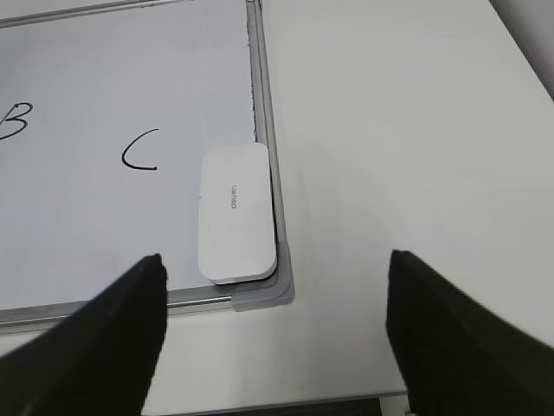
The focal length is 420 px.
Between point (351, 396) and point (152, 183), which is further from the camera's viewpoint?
point (152, 183)

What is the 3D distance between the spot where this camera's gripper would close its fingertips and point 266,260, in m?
0.199

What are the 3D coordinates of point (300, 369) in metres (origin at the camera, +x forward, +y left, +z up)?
(0.310, -0.016, -0.129)

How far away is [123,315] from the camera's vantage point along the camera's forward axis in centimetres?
9.0

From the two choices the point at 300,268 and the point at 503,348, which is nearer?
the point at 503,348

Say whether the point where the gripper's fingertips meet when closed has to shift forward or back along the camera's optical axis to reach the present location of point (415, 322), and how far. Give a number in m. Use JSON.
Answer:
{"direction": "back", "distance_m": 0.023}

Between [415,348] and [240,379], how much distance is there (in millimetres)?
241

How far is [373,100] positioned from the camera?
1.487ft

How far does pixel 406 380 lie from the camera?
10.6 centimetres

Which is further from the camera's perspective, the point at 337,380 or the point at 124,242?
the point at 124,242

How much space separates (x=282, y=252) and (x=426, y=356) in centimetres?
26.0

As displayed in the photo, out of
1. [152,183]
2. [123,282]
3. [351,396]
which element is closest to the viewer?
[123,282]

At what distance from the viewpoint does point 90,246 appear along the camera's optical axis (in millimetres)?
379

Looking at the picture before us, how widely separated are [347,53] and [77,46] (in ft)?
1.135

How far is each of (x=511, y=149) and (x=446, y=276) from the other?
0.149m

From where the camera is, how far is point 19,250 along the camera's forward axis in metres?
0.385

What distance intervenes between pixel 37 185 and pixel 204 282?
8.37 inches

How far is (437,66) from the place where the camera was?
47.2 centimetres

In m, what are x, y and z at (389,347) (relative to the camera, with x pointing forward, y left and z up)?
(0.311, -0.080, -0.113)

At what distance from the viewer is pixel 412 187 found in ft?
1.268

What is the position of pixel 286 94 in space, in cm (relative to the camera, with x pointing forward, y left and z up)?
(47.4, -0.8, 10.9)

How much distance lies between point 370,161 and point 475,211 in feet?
0.335

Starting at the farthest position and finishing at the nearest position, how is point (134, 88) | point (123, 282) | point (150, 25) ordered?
point (150, 25), point (134, 88), point (123, 282)

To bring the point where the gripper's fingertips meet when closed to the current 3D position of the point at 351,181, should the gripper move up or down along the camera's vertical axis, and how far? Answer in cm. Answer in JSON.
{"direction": "up", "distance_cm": 3.5}

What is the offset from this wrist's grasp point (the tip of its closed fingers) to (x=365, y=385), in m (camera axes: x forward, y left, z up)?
(0.178, -0.062, -0.110)

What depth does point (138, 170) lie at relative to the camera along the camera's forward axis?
0.423 metres

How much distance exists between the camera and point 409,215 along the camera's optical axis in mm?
371
